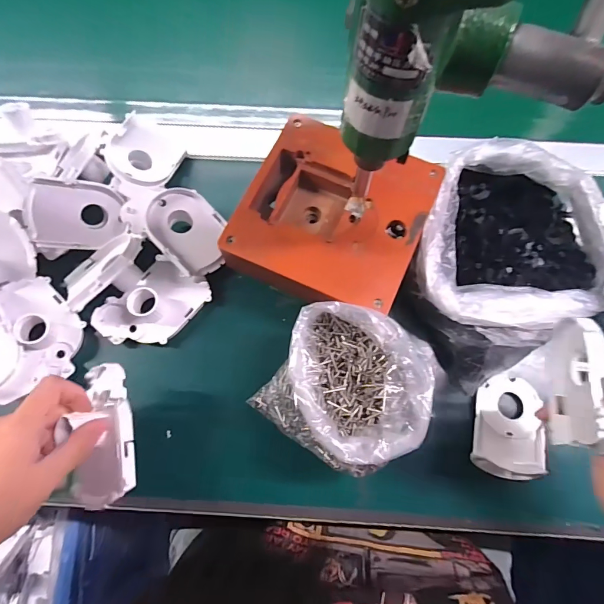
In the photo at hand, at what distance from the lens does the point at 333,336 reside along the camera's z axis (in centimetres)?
31.9

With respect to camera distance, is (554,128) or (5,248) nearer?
(5,248)

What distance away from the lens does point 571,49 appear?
17.2 cm

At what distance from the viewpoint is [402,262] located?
314 mm

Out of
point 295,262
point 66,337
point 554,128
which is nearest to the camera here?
point 295,262

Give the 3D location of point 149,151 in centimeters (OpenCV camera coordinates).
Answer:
(-15.8, -15.7, 40.2)

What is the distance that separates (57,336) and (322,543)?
300 millimetres

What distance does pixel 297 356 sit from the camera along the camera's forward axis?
0.293m

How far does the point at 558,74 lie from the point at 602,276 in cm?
25.4

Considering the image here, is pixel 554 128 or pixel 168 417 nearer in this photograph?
pixel 168 417

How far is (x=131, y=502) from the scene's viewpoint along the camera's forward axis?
11.19 inches

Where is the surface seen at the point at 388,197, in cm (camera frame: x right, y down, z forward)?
(7.4, -8.9, 33.2)

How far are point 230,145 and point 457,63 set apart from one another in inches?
12.26

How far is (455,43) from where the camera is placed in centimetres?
17.4

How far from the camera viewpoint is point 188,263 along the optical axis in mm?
367

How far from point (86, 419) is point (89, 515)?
27.2 cm

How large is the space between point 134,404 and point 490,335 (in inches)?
12.37

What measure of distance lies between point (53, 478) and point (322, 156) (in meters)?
0.320

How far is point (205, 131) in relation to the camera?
0.432m

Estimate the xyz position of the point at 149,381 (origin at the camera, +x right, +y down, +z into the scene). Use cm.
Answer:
(-13.8, 7.2, 34.9)

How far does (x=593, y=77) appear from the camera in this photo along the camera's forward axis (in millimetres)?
173

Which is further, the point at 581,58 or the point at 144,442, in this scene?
the point at 144,442

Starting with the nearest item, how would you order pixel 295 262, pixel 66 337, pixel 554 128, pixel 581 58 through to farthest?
pixel 581 58 < pixel 295 262 < pixel 66 337 < pixel 554 128
